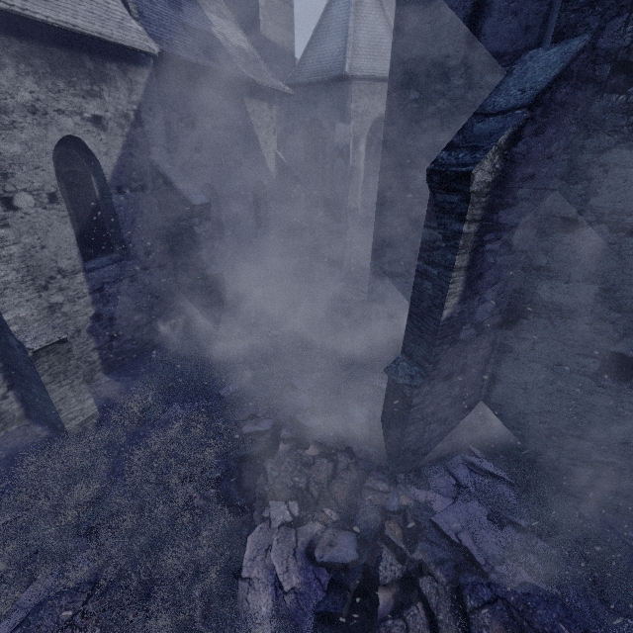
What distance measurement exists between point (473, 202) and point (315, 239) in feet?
38.9

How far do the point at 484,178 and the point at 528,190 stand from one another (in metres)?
0.78

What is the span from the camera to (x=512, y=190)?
11.7 feet

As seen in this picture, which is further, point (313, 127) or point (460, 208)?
point (313, 127)

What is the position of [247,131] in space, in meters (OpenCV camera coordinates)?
(-2.49, -6.71, 11.45)

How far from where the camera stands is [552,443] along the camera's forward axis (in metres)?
5.14

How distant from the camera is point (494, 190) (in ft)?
11.3

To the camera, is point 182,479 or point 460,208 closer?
point 460,208

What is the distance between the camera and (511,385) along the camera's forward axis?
505 cm

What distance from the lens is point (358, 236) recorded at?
560 inches

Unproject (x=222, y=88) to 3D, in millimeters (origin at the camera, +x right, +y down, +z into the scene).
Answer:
(-2989, -7214, 10016)

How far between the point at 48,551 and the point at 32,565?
28 cm

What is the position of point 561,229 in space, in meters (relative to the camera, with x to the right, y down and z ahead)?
(3.08, -1.09, 3.98)

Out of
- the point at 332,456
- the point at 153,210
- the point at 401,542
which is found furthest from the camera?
the point at 153,210

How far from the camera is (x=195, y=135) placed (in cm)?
948

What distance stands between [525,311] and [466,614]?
3.82 meters

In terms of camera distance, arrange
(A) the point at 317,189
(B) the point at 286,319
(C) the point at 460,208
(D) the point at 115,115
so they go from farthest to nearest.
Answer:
(A) the point at 317,189 > (B) the point at 286,319 > (D) the point at 115,115 > (C) the point at 460,208

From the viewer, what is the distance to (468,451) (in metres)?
5.82

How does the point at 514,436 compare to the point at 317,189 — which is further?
the point at 317,189

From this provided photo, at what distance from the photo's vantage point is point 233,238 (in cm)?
1200

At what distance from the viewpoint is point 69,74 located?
6.19 meters

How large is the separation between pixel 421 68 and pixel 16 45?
713 cm

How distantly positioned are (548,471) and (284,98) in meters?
15.2
